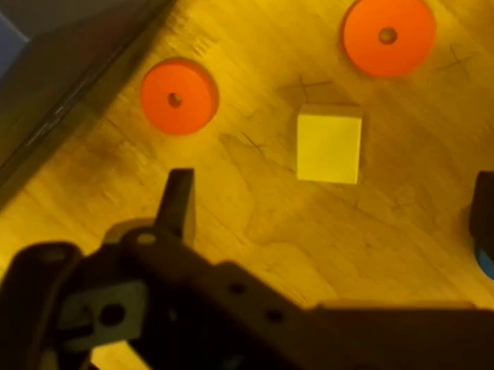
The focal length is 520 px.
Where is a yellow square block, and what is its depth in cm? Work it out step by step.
Location: (329, 125)
Endpoints: (326, 181), (330, 105)
Size in pixels = sqrt((330 - 326)**2 + (181 - 105)**2) = 76 px
True size ~ 3.4 cm
Distance from the camera = focal length * true size / size in pixels = 520 * 3.4 / 76 = 23.3 cm
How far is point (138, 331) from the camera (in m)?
0.116
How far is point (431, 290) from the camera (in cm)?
26.1
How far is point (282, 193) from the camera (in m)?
0.261
